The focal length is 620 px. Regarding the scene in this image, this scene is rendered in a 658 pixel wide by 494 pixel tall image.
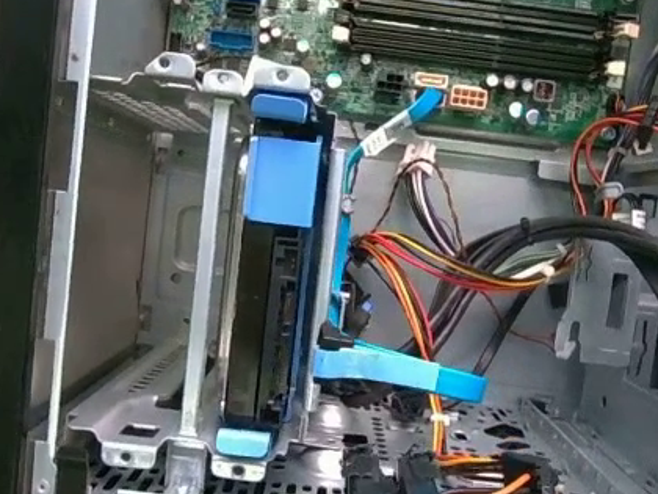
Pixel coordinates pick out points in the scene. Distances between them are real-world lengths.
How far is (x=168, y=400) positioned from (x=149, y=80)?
123mm

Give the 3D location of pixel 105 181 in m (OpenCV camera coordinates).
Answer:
(-0.097, -0.029, 0.271)

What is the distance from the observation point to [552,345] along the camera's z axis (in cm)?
34.9

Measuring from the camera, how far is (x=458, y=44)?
0.324m

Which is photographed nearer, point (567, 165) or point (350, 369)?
point (350, 369)

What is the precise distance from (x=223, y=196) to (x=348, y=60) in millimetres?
160

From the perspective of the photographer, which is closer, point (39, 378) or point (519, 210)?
point (39, 378)

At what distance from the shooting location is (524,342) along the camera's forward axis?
0.354 metres

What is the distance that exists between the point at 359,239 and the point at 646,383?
0.612ft

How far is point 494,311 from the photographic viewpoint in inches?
13.86

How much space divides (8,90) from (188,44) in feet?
0.551

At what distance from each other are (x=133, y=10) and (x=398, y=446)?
8.83 inches

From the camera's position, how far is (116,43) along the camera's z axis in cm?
26.2

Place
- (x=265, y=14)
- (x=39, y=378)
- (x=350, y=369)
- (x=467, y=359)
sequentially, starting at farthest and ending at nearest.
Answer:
1. (x=467, y=359)
2. (x=265, y=14)
3. (x=39, y=378)
4. (x=350, y=369)

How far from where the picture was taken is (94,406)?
0.723ft

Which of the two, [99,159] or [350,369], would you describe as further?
[99,159]

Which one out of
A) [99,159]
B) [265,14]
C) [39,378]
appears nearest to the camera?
[39,378]

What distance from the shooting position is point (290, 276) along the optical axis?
200mm

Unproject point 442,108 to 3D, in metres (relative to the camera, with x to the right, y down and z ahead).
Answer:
(0.061, -0.074, 0.331)

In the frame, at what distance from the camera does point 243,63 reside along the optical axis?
0.329 m

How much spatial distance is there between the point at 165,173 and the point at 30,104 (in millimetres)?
174

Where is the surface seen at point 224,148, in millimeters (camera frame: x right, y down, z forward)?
(-33, -31, 196)

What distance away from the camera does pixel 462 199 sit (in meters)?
0.345
